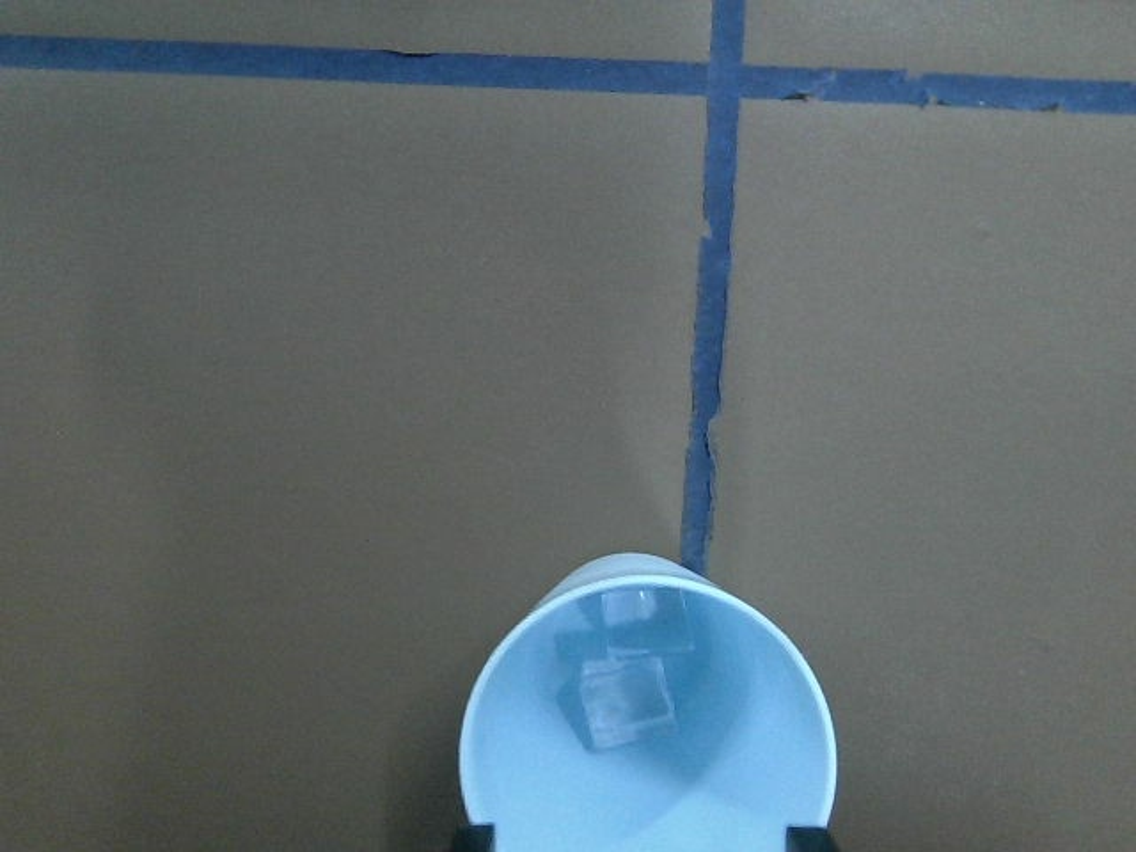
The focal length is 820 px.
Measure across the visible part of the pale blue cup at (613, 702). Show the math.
True span: about 7.3 cm
Opposite edges: (469, 702), (826, 702)
Span in pixels = 826 - 469 = 357 px
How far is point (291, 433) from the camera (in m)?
0.251
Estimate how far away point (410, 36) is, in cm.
24.7
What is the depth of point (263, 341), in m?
0.250
